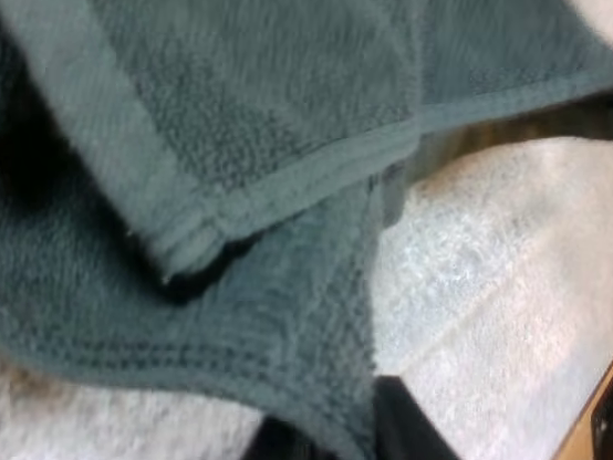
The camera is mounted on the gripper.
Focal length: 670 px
Depth of point [37, 399] from the viewer? Give it in m.
0.137 meters
Could you check if point [44, 456] is closer to the camera than 0.3 meters? Return a boolean.
True
Which lies at the greater depth: point [536, 305] or point [153, 422]?
Point [536, 305]
which is nearer, point [460, 255] or point [525, 184]
Point [460, 255]
Judging from the image, how far is point [153, 422] from point [525, 184]? Give it in m.
0.221 meters
How far into the scene is point [540, 405], counting from the camera? Give it in m.
0.354 meters
Could you tell me how far apart point [460, 255] and point [536, 305] really are? Give it in m.
0.089 meters
What's the as-the-crow-flies distance from point [44, 456] to point [540, 405]? Give it in m.
0.282 meters
